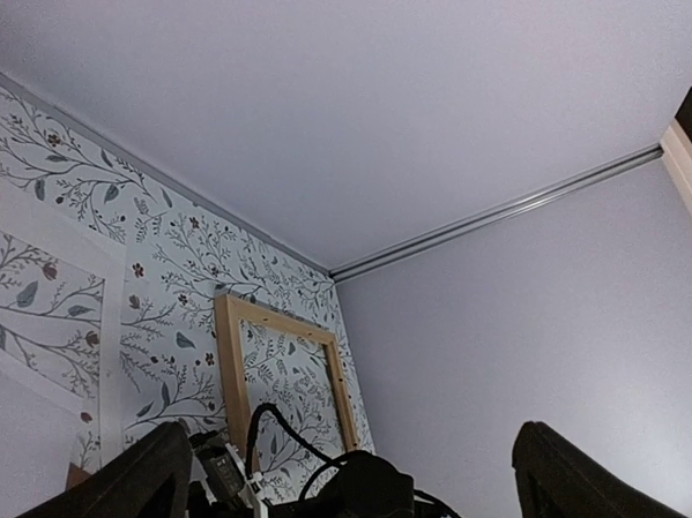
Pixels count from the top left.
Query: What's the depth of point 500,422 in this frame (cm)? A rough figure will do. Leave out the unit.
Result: 79
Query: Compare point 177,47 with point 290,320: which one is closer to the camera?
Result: point 177,47
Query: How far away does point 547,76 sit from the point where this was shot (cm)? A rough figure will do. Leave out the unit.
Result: 50
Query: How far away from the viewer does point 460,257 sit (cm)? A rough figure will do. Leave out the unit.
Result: 93
